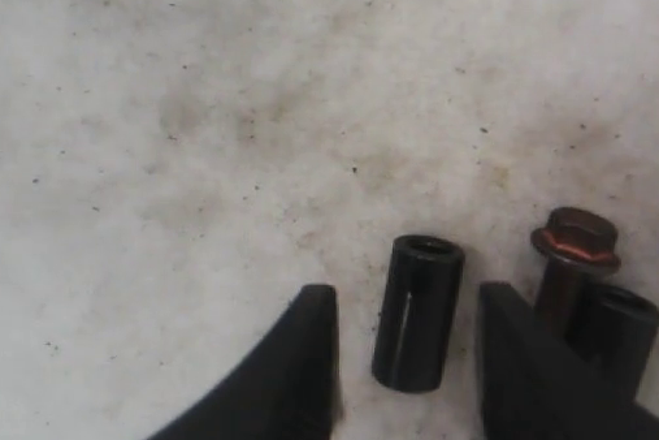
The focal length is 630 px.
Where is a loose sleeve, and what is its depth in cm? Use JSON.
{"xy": [419, 313], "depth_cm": 14.7}
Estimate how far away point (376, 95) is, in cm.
15.7
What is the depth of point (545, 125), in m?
0.152
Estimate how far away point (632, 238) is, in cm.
15.2
